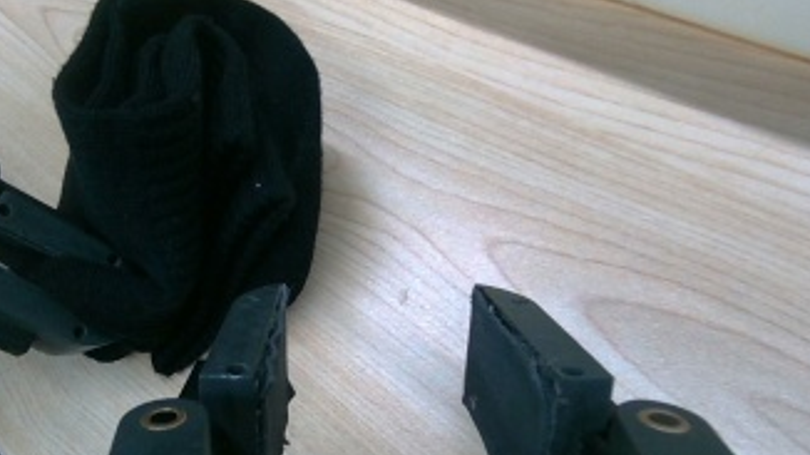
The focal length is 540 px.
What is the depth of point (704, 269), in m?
0.129
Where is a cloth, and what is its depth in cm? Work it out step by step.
Pixel: (192, 170)
Edge pixels: (67, 158), (318, 209)
Span in pixels = √((318 − 67)² + (209 − 158)²) = 256 px
Actual span ≈ 6.2 cm
Depth = focal length × actual span / span in pixels = 540 × 6.2 / 256 = 13.1 cm
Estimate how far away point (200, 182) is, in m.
0.131
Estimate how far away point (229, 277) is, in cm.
14.1
